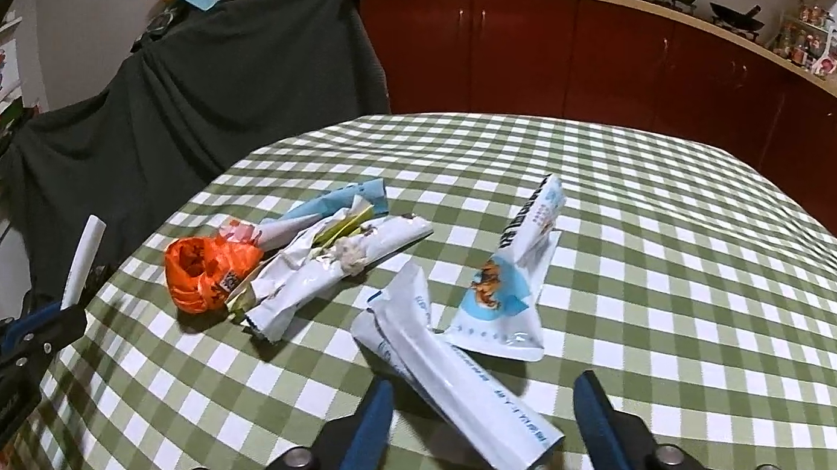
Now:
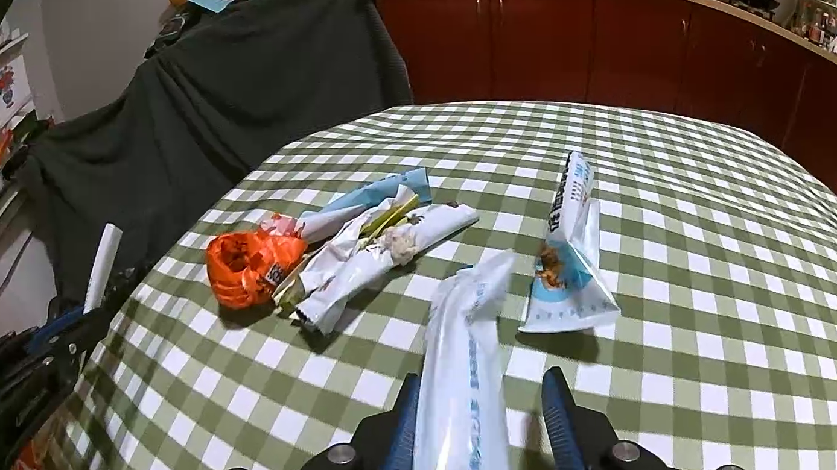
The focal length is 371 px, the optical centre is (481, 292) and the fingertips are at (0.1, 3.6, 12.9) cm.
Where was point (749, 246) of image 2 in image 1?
[713, 264]
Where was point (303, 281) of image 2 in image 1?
[255, 288]
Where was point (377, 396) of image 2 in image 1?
[319, 406]
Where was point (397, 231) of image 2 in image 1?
[348, 242]
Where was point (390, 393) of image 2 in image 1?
[334, 403]
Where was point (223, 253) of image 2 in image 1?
[181, 257]
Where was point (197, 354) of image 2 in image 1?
[153, 356]
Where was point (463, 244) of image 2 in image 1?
[415, 257]
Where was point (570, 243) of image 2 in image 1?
[516, 266]
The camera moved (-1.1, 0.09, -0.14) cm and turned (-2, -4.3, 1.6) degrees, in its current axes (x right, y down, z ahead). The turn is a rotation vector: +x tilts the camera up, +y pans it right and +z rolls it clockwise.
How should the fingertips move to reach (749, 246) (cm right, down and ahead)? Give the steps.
Same point in image 1: (713, 264)
Lens distortion: too large to triangulate
Depth by eye ≈ 19.2 cm
Right of the camera ≈ 17.3 cm
Down from the camera ≈ -3.0 cm
Offset = (right, down, depth) − fingertips = (17.3, -3.0, 19.2) − (0.1, 3.6, 12.9) = (17.2, -6.6, 6.3) cm
Between the fingers? no
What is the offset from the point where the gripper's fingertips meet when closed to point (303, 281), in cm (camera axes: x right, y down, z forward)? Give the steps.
Same point in image 1: (255, 288)
Lens distortion: too large to triangulate
Depth by eye ≈ 16.2 cm
Right of the camera ≈ -8.5 cm
Down from the camera ≈ -0.5 cm
Offset = (right, down, depth) − fingertips = (-8.5, -0.5, 16.2) − (0.1, 3.6, 12.9) = (-8.6, -4.1, 3.3) cm
Between the fingers? no
